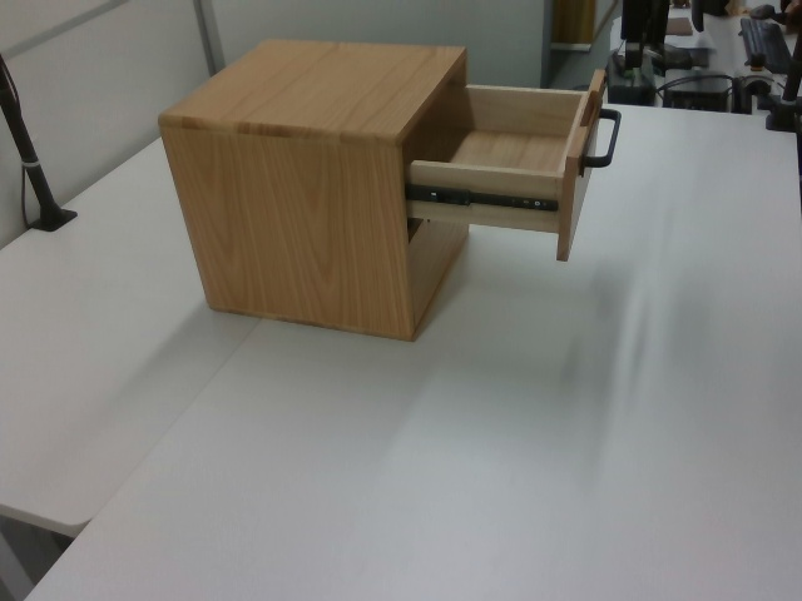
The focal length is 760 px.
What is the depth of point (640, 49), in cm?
100.8
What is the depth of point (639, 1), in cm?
95.5
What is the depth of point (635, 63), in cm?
101.4
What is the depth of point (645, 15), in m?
0.990
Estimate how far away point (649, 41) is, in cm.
108.8
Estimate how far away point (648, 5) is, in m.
0.990
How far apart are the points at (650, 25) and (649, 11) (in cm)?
9.1
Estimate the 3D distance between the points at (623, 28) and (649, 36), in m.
0.129
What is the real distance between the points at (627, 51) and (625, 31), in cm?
3.4
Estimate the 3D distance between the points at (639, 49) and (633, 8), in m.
0.064
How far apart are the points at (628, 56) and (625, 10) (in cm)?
6.6
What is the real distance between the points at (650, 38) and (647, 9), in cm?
9.1
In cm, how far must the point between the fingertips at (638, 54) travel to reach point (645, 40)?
4.4
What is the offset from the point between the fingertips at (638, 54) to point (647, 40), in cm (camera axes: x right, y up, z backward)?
2.1, 2.8, -2.7
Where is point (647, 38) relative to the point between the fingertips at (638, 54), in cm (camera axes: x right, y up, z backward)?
2.0, 3.1, -2.5
